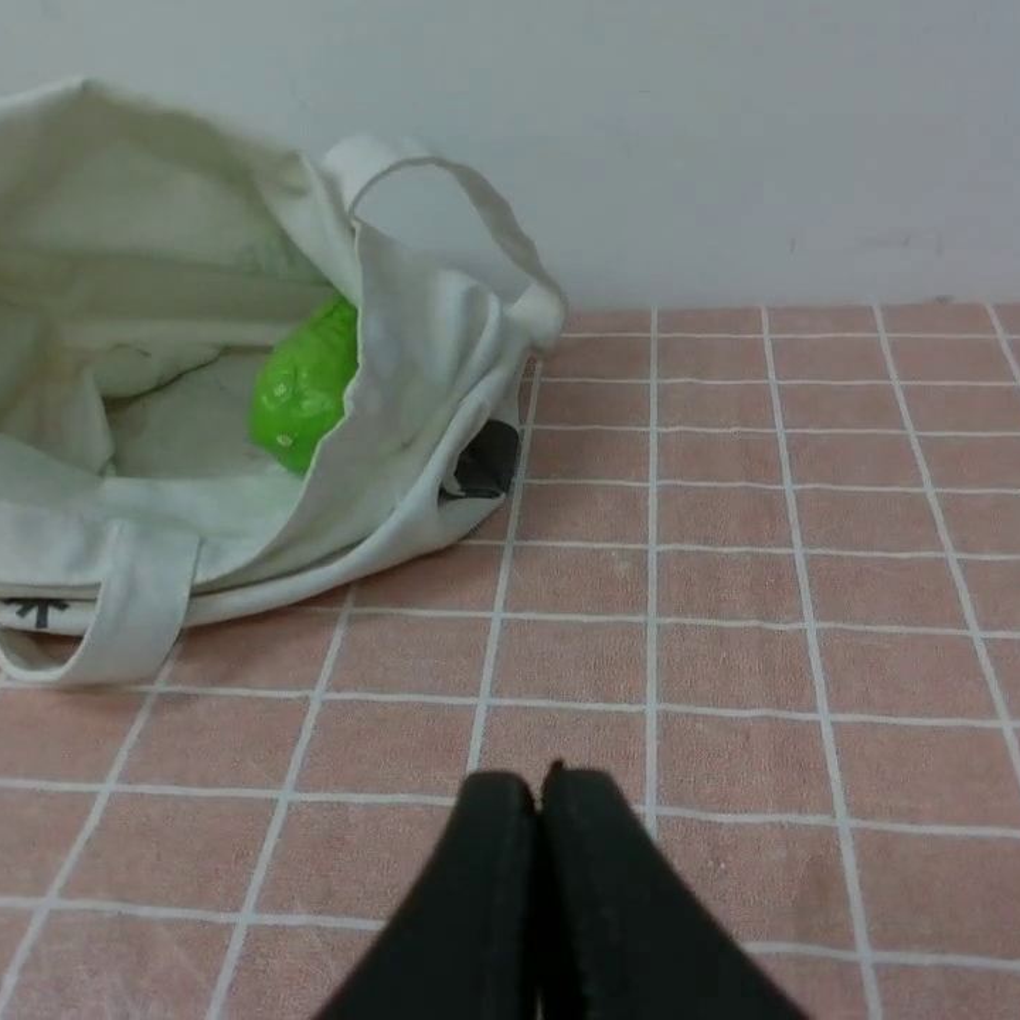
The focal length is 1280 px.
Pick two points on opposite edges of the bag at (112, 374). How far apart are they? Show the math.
Actual size ≈ 19.2 cm
Opposite edges: (67, 83), (159, 667)
Size in the image = √((159 - 67)² + (667 - 83)²) = 591 px
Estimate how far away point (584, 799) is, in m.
0.107
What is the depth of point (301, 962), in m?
0.305
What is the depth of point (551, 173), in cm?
57.6
